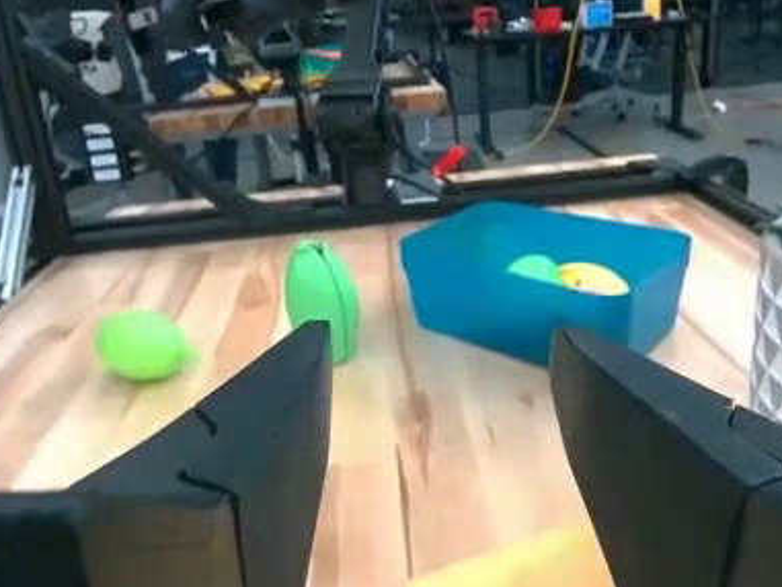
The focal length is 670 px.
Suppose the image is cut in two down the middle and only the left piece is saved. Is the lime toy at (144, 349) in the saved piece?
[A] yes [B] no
A
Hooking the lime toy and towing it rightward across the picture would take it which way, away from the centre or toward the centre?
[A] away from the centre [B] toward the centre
B
